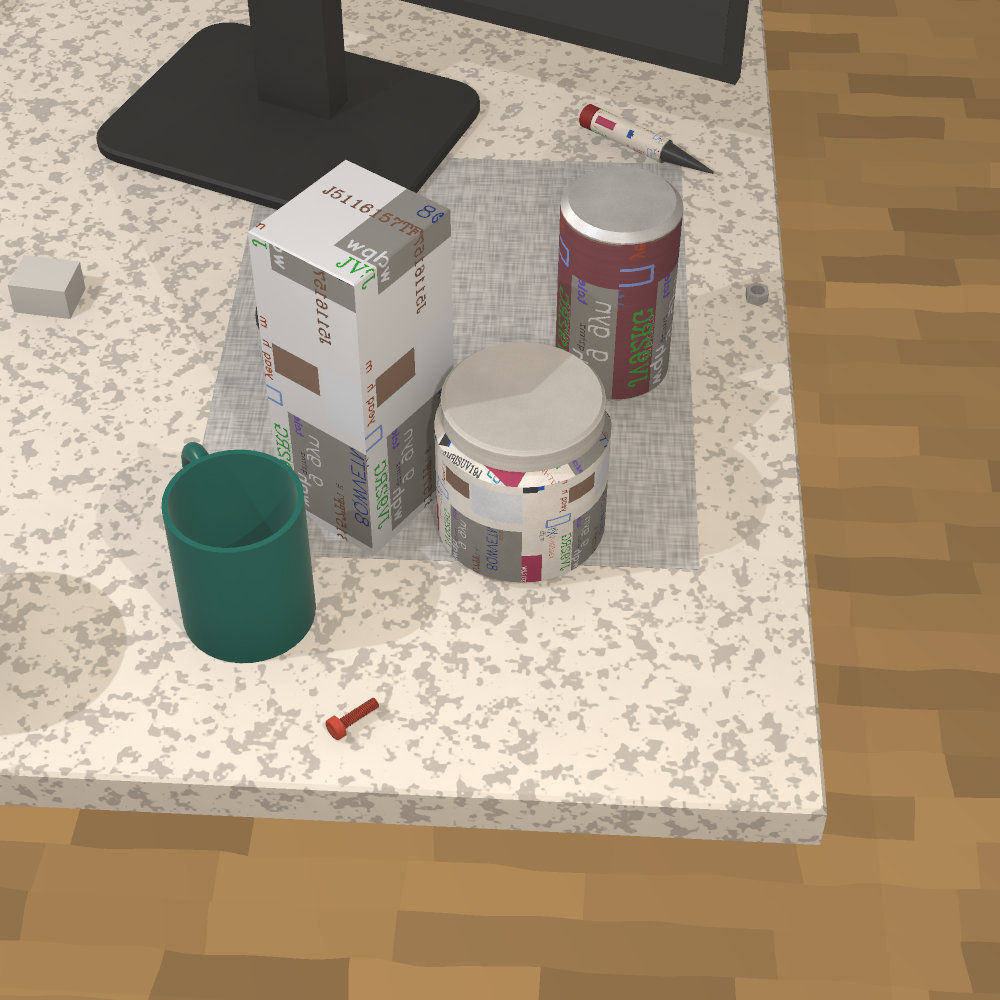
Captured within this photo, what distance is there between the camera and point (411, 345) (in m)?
0.895

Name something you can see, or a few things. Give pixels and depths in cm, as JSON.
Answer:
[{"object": "block", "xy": [46, 287], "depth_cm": 108.1}, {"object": "marker", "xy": [637, 138], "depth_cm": 119.8}]

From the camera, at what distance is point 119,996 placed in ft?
5.002

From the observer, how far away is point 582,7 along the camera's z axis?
1.060 m

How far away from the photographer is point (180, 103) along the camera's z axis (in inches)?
48.40

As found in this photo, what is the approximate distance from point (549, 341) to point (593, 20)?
18.8 cm

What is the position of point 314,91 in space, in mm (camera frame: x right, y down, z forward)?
(-123, -270, 1205)

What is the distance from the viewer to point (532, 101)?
125.0cm

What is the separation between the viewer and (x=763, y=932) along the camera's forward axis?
156.8cm

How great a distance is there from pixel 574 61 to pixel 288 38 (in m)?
0.215

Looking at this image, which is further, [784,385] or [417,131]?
[417,131]

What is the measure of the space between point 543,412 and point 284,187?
0.348 metres

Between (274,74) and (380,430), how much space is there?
401mm

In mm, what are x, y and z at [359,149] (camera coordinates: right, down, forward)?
(-92, -230, 1194)

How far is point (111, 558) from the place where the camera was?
3.158ft

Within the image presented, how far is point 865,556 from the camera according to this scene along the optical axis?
186.5cm

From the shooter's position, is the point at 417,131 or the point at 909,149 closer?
the point at 417,131

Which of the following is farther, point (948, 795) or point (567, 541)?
point (948, 795)
